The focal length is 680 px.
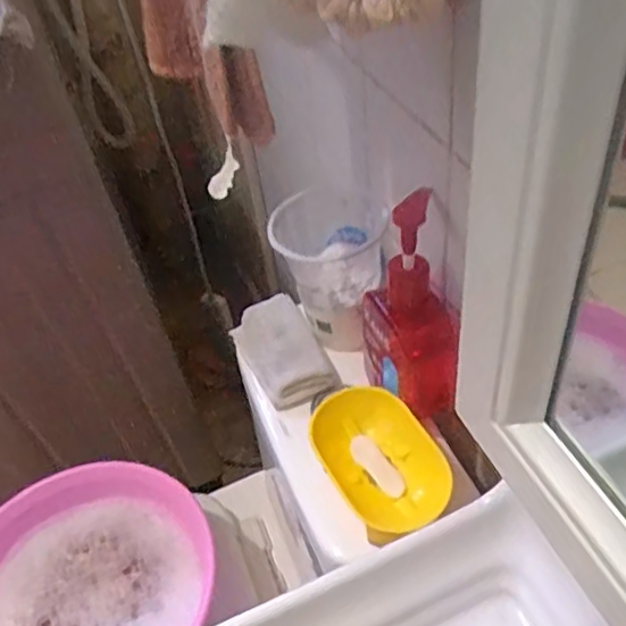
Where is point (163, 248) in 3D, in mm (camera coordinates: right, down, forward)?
(-305, -131, 1407)

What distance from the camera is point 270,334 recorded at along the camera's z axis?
2.533 ft

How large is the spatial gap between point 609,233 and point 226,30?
196.0 centimetres

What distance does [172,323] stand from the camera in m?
1.520

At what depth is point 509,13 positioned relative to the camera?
166 mm

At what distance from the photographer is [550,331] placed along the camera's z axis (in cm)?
21.0

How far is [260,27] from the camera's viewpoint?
0.249 m

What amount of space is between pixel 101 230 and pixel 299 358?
0.511 meters

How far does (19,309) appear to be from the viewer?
112.6 cm

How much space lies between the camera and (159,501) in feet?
2.893

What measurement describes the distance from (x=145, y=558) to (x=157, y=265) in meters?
0.720

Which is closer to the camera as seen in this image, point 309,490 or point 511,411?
point 511,411

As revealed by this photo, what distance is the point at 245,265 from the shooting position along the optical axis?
1.477 m

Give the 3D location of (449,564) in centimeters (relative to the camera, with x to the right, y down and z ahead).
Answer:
(10.9, 20.1, 53.5)

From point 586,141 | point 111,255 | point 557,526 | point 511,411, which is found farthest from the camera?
point 111,255

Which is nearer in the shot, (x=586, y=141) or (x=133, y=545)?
(x=586, y=141)

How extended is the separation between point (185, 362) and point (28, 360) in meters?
0.417

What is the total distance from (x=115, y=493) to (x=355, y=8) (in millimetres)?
810

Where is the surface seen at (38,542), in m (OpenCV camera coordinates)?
(-0.355, 0.297, 0.883)

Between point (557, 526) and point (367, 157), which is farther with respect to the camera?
point (367, 157)

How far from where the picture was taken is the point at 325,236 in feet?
2.494

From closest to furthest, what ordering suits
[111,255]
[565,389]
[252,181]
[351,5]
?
1. [351,5]
2. [565,389]
3. [111,255]
4. [252,181]

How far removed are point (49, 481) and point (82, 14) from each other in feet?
2.703
